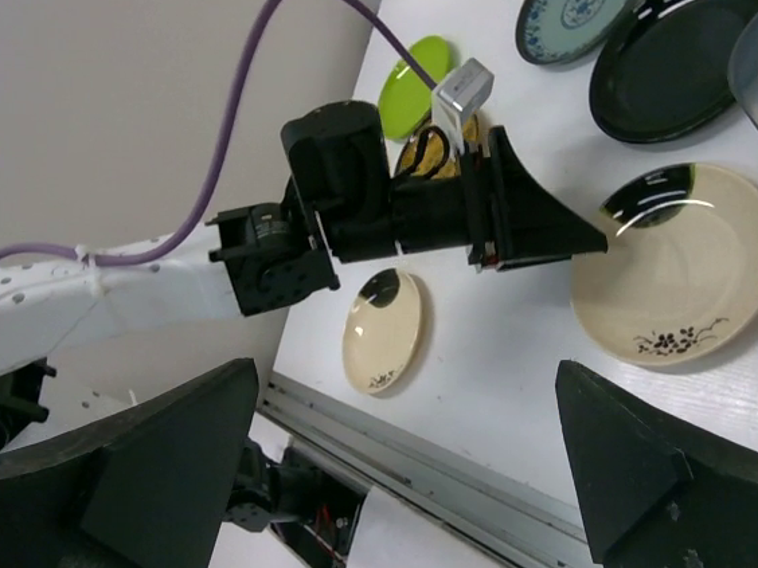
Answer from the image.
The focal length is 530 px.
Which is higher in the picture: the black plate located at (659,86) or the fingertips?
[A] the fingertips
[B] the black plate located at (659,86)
B
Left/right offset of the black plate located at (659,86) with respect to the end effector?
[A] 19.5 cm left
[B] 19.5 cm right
B
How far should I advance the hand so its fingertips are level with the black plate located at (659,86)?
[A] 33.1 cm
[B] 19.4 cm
A
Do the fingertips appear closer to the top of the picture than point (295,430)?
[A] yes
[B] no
A
